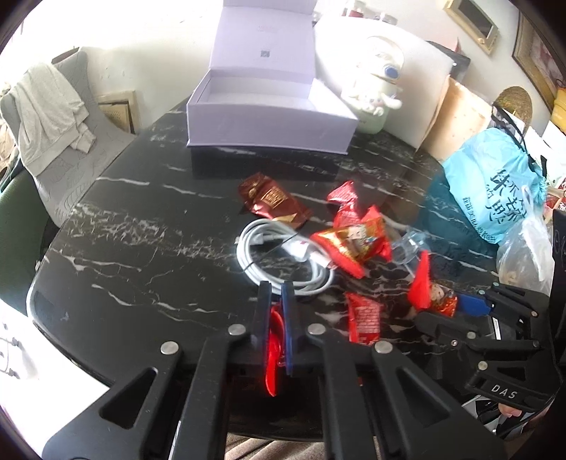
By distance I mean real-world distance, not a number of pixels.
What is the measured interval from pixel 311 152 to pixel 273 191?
118 mm

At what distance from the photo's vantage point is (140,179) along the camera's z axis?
0.21 meters

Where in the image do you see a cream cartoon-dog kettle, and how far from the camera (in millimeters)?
(378, 85), 272 millimeters

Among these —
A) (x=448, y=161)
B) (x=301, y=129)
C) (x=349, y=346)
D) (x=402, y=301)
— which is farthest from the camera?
(x=448, y=161)

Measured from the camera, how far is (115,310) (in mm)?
123

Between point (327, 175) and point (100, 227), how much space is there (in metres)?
0.26

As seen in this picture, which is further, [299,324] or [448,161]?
[448,161]

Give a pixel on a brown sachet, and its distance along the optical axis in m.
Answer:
(272, 201), 0.198 m

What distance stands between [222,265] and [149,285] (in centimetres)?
6.1

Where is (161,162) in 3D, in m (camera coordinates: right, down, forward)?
(-0.137, -0.078, 0.228)

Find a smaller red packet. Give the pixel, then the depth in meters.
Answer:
(364,318), 0.140 meters

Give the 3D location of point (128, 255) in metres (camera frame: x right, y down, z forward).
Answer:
(-0.124, 0.024, 0.152)

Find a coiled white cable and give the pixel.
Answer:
(283, 258)

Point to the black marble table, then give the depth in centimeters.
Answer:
(141, 230), 16.9 centimeters

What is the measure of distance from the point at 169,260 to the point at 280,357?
11.2cm

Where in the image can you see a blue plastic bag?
(495, 191)

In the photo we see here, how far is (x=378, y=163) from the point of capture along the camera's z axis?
11.97 inches

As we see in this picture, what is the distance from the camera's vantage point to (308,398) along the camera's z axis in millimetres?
112

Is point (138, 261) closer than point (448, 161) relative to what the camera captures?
Yes

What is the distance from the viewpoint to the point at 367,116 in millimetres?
318

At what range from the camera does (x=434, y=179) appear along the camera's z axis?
32.3cm

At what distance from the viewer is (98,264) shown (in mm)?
140

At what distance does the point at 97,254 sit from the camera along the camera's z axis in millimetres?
145
